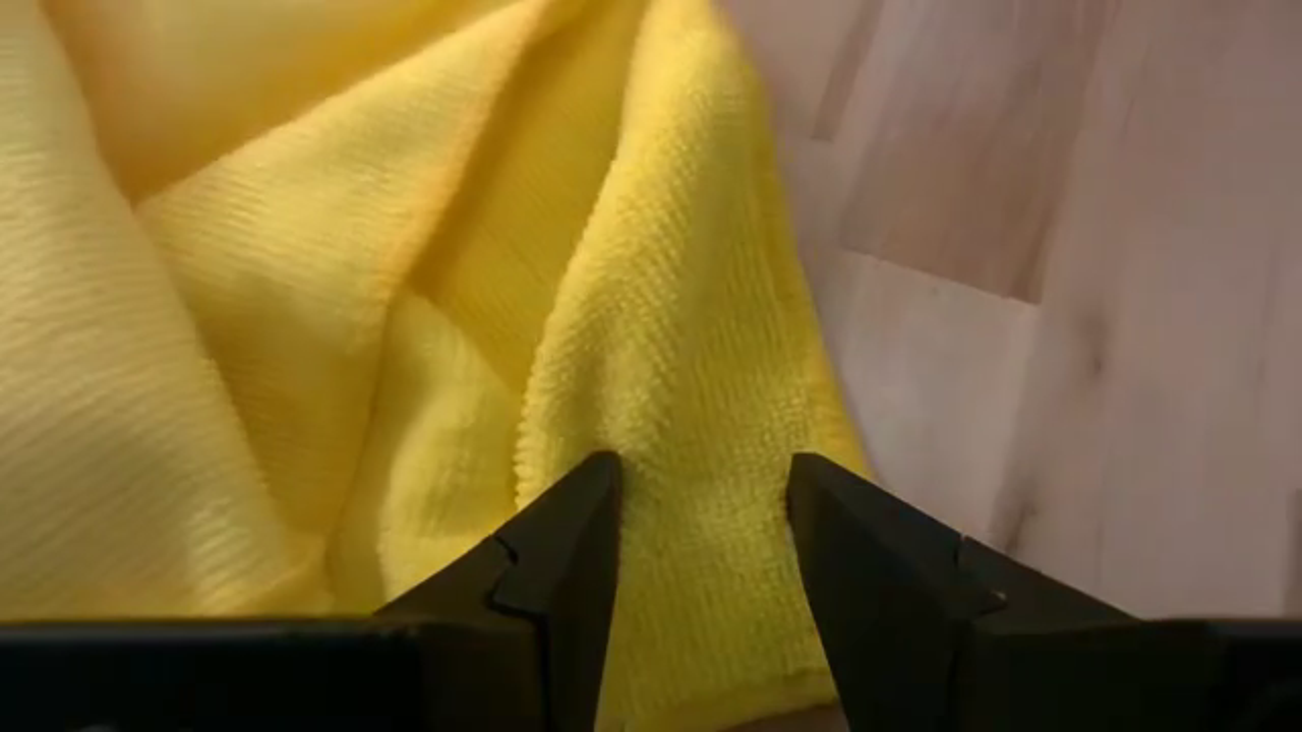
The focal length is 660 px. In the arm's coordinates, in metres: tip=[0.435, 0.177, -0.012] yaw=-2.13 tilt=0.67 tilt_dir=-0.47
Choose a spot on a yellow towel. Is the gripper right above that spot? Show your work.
Yellow towel: pixel (692, 387)
Going straight down, the gripper lands at: (717, 487)
Gap right in the image ≈ -0.004 m
Gap up in the image ≈ 0.014 m
Image right, in the arm's axes = (cos(yaw), sin(yaw)) = (cos(-2.13), sin(-2.13)) = (-0.531, -0.848)
Image up, in the arm's axes = (-sin(yaw), cos(yaw)) = (0.848, -0.531)
Move = gap right × image right + gap up × image up = -0.004 × (-0.531, -0.848) + 0.014 × (0.848, -0.531) = (0.014, -0.004) m
Target = tip + move = (0.435, 0.177) + (0.014, -0.004) = (0.449, 0.173) m
Distance to move = √(0.014² + (-0.004)²) = 0.015 m
Lined up (within 0.02 m)? 0.015 < 0.02, so yes
